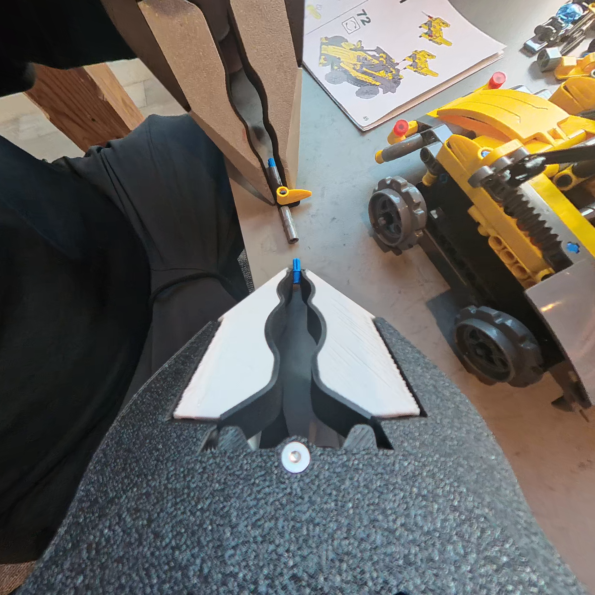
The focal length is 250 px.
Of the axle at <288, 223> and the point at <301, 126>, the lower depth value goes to the axle at <288, 223>.
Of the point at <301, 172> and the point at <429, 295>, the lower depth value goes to the point at <429, 295>.
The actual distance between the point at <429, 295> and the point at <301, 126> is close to 6 inches.
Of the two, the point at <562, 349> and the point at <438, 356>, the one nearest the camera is the point at <562, 349>.
